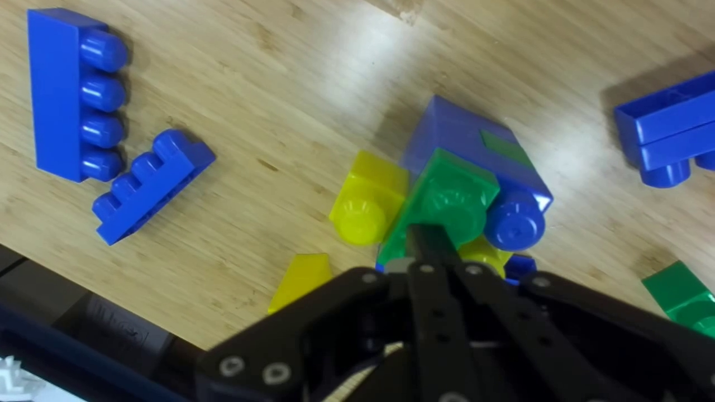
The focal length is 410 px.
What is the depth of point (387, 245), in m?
0.181
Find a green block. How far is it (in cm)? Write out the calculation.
Pixel: (461, 172)
Endpoints: (403, 203), (474, 240)
Apparent size = √((474 - 403)² + (240 - 203)²) = 80 px
Real size ≈ 3.3 cm
Depth = focal length × real size / apparent size = 410 × 3.3 / 80 = 16.9 cm
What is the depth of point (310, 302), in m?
0.108
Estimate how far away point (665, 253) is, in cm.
30.8
